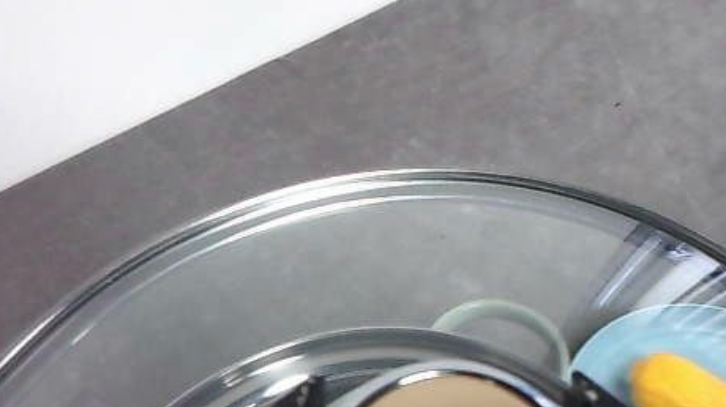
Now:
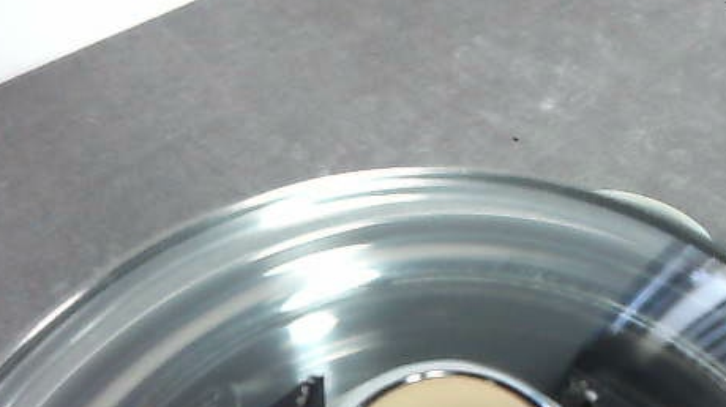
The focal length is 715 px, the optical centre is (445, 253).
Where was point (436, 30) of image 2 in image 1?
[377, 134]
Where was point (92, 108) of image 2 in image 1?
[85, 211]
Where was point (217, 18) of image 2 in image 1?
[189, 126]
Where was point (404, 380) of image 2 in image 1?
moved
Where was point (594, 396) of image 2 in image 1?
on the gripper
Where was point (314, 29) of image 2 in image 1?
[274, 135]
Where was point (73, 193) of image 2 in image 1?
[74, 289]
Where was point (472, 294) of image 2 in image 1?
hidden
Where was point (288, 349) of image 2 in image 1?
out of view
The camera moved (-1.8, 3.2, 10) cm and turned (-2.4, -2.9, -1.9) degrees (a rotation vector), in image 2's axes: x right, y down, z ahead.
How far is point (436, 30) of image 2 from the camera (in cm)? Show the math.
Match in image 1: (377, 134)
Lens distortion: small
With the camera's turn undone = (377, 134) rotated by (2.4, 2.9, 1.9) degrees = (417, 102)
Disparity in y = 102 - 30 = 72 px
Pixels from centre = 102 - 253 = -151 px
Depth = (focal length * move down - pixels from centre * move ahead) / disparity = (715 * 3.2 - (-151) * 10) / 72 = (2288 - (-1510)) / 72 = 3798 / 72 = 52.8 cm
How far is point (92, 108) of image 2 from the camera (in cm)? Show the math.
Match in image 1: (85, 211)
Lens distortion: small
With the camera's turn undone = (85, 211) rotated by (2.4, 2.9, 1.9) degrees = (130, 171)
Disparity in y = 171 - 108 = 63 px
Pixels from centre = 171 - 253 = -82 px
Depth = (focal length * move down - pixels from centre * move ahead) / disparity = (715 * 3.2 - (-82) * 10) / 63 = (2288 - (-820)) / 63 = 3108 / 63 = 49.3 cm
